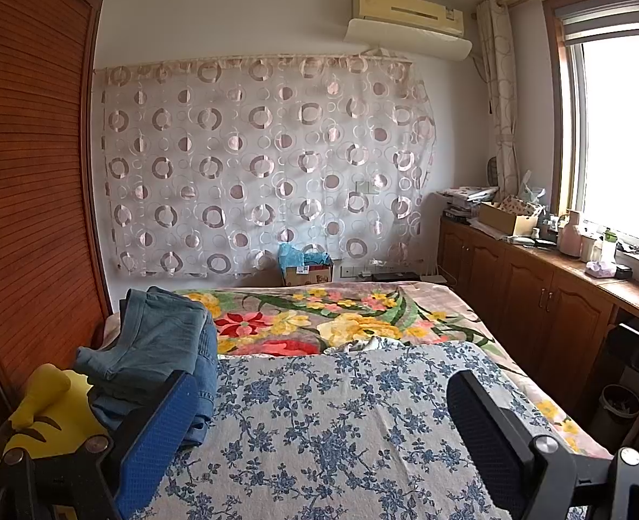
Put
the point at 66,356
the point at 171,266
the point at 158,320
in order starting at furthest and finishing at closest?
the point at 171,266
the point at 66,356
the point at 158,320

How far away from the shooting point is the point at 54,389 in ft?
1.530

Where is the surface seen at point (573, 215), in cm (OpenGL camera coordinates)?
(131.8, 26.1, -138.0)

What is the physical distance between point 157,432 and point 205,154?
2066 mm

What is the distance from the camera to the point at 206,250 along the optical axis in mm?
2076

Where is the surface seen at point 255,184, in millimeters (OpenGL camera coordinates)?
(-394, 470, -2017)

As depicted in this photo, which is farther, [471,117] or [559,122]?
[471,117]

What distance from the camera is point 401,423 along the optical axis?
42.6 centimetres

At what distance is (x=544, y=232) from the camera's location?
1.627m

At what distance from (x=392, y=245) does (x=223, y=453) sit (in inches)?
79.15

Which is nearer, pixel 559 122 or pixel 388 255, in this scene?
pixel 559 122

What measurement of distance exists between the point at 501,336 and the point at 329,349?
1179 millimetres

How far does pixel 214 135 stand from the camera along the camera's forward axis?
74.29 inches

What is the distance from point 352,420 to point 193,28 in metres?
2.285

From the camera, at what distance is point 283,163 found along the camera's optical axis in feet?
6.602

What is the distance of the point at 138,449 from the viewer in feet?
0.213

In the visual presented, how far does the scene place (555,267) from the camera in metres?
1.278
